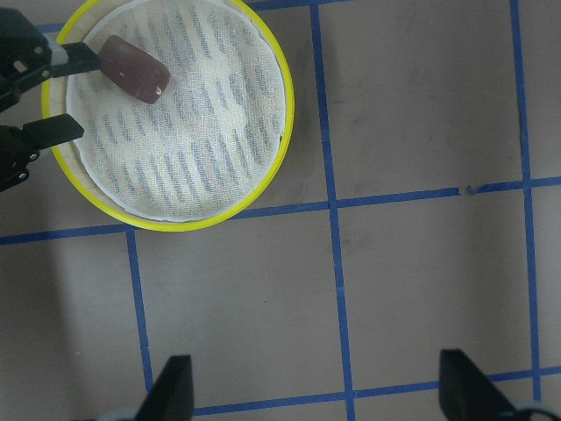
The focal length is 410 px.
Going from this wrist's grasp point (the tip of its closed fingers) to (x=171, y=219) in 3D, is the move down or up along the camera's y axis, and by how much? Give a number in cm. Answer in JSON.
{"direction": "up", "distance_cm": 4.8}

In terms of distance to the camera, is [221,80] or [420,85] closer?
[221,80]

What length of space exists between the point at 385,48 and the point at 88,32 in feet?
1.041

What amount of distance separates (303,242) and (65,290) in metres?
0.293

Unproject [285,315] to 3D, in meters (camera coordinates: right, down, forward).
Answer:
(-0.001, 0.132, 0.496)

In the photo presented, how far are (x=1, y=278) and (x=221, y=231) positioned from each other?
270 millimetres

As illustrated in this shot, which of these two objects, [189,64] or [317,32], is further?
[317,32]

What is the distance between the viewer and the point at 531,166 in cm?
49.0

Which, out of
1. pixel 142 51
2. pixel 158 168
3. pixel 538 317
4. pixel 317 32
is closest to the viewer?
pixel 142 51

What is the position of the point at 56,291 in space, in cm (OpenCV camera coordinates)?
(-27.6, 10.1, 48.6)

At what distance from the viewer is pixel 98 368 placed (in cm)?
49.5

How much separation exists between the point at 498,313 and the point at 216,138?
402 mm

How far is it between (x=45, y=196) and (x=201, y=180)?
20.7 centimetres

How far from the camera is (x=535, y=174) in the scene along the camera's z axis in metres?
0.491

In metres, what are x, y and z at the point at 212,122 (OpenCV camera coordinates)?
(-0.074, -0.087, 0.411)

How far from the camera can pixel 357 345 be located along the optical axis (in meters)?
0.501

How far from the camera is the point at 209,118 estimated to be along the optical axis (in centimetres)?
41.1

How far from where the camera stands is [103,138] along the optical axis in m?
0.403

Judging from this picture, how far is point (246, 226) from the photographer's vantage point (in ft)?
1.598

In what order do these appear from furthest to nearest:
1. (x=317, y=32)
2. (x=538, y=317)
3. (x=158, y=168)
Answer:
(x=538, y=317), (x=317, y=32), (x=158, y=168)

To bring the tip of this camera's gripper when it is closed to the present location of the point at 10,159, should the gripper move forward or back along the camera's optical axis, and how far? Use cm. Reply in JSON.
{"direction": "forward", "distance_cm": 12.5}

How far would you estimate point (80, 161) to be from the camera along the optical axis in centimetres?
39.9

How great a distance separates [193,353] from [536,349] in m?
0.431

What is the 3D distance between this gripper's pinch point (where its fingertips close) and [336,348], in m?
0.364

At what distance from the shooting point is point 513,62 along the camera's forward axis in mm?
479

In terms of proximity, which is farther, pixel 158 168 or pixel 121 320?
pixel 121 320

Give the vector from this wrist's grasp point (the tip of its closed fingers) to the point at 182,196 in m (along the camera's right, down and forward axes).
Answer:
(-0.117, -0.071, 0.257)
